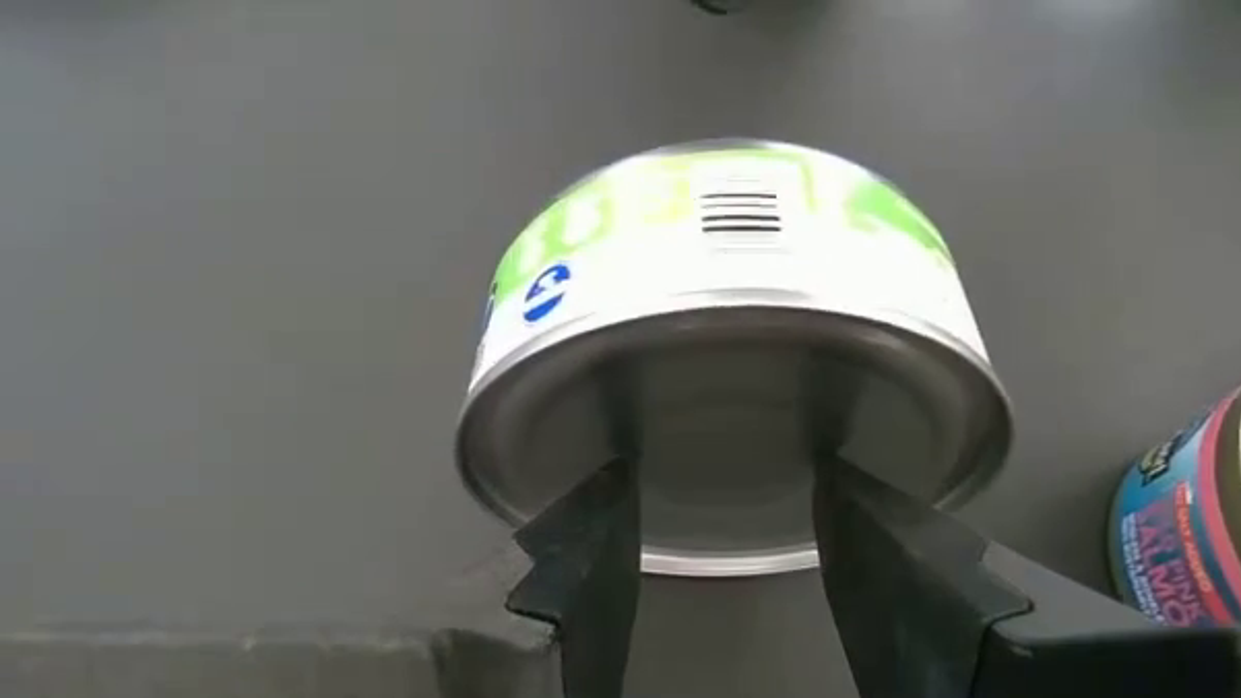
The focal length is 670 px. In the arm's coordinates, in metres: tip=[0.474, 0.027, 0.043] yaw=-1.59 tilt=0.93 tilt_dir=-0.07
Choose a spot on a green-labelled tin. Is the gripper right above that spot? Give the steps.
Green-labelled tin: at (736, 339)
Going straight down, the gripper lands at: (728, 495)
Error right in the picture ≈ -0.003 m
Error up in the picture ≈ 0.004 m
Picture right, in the arm's axes = (cos(yaw), sin(yaw)) = (cos(-1.59), sin(-1.59)) = (-0.019, -1.000)
Picture up, in the arm's axes = (-sin(yaw), cos(yaw)) = (1.000, -0.019)
Move = error right × picture right + error up × picture up = -0.003 × (-0.019, -1.000) + 0.004 × (1.000, -0.019) = (0.004, 0.003) m
New position = tip + move = (0.474, 0.027) + (0.004, 0.003) = (0.478, 0.030) m
Distance to move = √(0.004² + 0.003²) = 0.005 m
Lined up (within 0.02 m)? 0.005 < 0.02, so yes
